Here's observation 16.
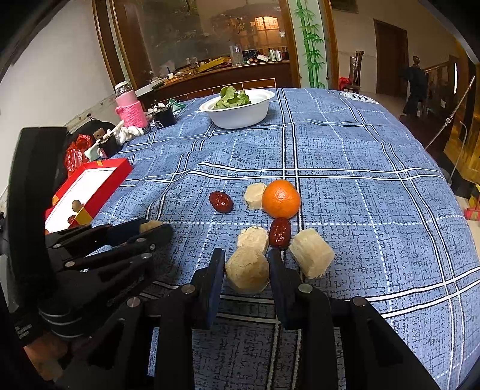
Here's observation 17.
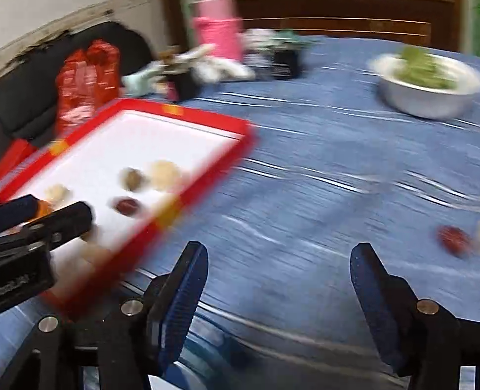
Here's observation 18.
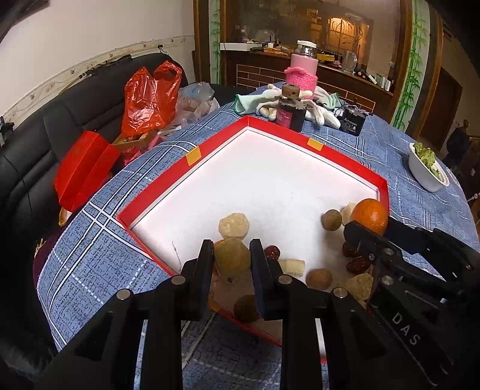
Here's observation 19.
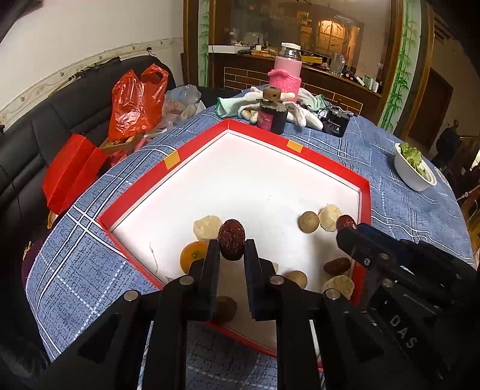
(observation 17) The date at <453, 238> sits eighteen centimetres from the camera.
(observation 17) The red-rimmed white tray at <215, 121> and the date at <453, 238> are twenty-eight centimetres apart.
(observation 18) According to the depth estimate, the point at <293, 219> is twenty centimetres from the camera.
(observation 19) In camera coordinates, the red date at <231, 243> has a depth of twelve centimetres.
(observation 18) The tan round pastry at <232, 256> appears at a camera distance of eleven centimetres.
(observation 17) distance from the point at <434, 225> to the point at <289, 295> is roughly thirteen centimetres
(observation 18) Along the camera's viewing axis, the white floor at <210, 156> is twenty-six centimetres out.
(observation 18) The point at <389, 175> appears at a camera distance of twenty-five centimetres.
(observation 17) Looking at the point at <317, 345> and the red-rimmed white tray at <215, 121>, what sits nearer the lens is the point at <317, 345>.
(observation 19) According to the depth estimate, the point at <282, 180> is twenty-five centimetres from the camera.
